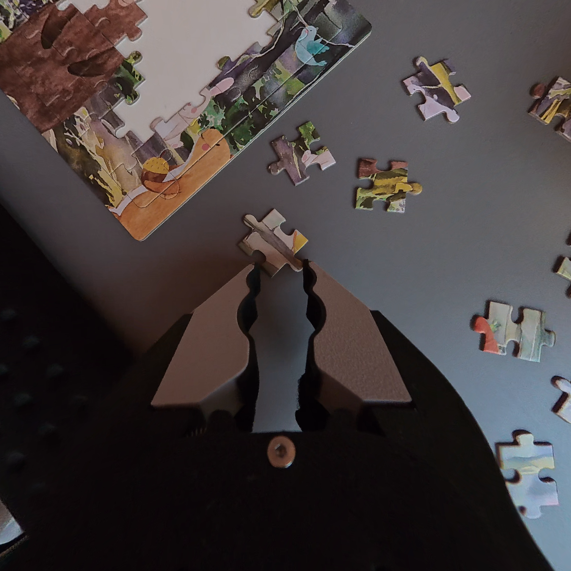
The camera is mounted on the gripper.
Between the point at (201, 393) and the point at (428, 122), the one more in the foreground is the point at (201, 393).
The point at (414, 251) has a depth from the camera of 154 millimetres.
In this image, the depth of the point at (214, 368) is roughly 72 millimetres.
